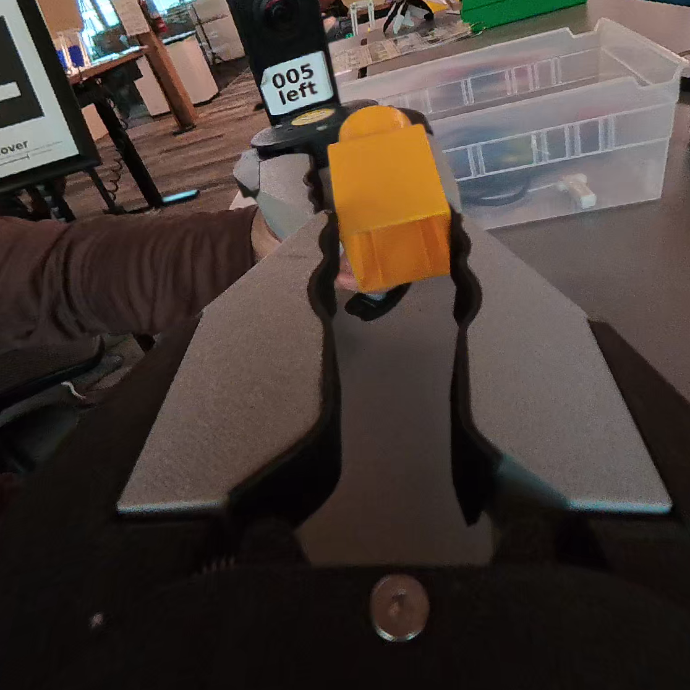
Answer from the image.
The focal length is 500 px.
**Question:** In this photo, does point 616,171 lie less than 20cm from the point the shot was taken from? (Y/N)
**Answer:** N

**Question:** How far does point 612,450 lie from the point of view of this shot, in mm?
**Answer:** 70mm

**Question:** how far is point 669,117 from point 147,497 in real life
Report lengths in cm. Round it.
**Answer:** 38cm

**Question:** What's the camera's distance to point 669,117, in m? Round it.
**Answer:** 0.30m

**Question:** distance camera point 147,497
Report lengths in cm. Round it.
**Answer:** 7cm

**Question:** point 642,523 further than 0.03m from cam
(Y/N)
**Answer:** Y

